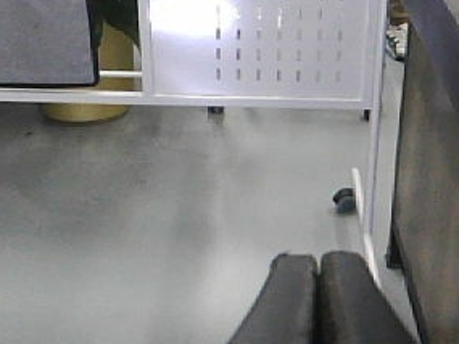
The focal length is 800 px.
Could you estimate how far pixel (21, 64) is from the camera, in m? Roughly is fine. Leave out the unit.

1.6

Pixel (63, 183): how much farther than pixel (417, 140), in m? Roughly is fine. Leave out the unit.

0.7

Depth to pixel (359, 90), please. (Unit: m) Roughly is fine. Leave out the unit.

1.6

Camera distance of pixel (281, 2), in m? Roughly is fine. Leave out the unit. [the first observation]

1.5

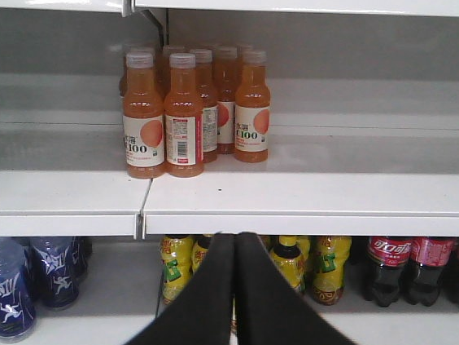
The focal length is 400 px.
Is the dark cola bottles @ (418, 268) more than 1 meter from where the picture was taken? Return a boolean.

false

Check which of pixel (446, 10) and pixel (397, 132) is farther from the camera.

pixel (397, 132)

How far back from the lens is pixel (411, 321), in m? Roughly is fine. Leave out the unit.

0.8

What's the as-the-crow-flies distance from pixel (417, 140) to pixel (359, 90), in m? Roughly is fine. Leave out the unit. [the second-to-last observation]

0.2

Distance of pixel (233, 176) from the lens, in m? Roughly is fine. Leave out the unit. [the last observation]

0.7

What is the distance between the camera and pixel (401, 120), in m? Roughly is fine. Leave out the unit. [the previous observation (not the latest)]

1.6

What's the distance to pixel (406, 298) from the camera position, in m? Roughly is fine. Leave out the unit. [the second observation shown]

0.8

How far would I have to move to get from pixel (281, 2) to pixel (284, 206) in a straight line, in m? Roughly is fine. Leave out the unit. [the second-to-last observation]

0.7

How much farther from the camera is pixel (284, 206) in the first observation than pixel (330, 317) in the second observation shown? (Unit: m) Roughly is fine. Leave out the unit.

1.2

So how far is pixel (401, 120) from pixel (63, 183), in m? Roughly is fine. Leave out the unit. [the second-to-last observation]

1.0

